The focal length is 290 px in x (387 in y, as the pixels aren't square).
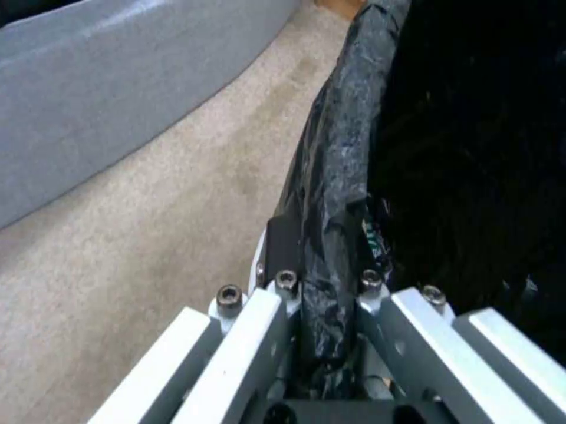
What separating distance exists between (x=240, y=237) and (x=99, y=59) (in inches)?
10.66

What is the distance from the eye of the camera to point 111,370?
0.356 meters

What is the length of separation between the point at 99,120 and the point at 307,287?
0.457 m

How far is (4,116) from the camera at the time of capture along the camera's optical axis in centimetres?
34.2

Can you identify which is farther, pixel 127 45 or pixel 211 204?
pixel 211 204

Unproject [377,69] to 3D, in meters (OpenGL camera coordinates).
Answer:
(0.037, 0.041, -0.110)

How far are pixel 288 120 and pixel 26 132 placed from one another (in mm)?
419

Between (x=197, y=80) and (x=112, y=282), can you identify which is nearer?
(x=112, y=282)

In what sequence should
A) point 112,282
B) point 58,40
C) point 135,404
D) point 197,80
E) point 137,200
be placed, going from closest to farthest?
point 135,404 < point 58,40 < point 112,282 < point 137,200 < point 197,80

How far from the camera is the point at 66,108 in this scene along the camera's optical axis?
1.269 feet

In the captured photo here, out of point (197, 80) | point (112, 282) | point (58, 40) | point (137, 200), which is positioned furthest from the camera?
point (197, 80)

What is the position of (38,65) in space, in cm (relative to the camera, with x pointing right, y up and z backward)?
(-29.4, 13.3, -34.1)

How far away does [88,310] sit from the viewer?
0.383 meters

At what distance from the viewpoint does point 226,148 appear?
54.3cm

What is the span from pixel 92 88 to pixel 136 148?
11.5 centimetres

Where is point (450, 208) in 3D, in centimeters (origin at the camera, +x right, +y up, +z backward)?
(13.9, 0.2, -23.5)

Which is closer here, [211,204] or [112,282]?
[112,282]

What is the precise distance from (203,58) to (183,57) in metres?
0.046

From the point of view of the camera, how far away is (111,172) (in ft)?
1.580

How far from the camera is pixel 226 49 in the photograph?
56.0 cm

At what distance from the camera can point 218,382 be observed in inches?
2.55

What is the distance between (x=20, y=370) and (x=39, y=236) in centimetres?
14.4

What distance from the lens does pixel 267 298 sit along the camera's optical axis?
0.293 feet
